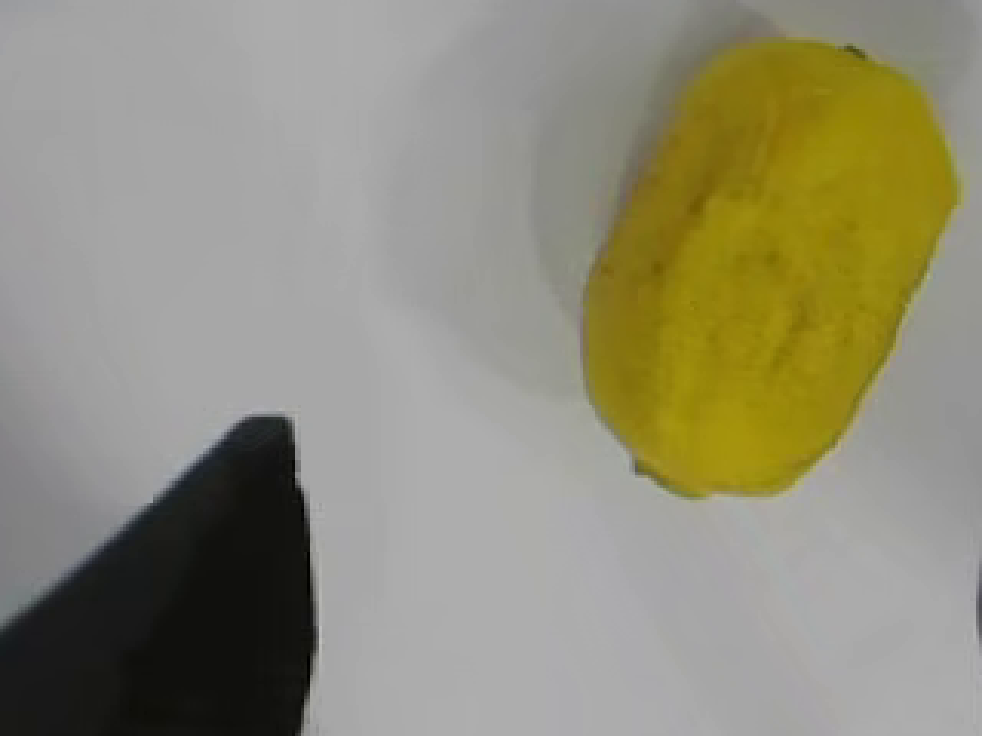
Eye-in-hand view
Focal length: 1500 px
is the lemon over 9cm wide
No

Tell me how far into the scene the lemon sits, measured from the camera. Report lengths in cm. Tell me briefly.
Close to 21.3cm.

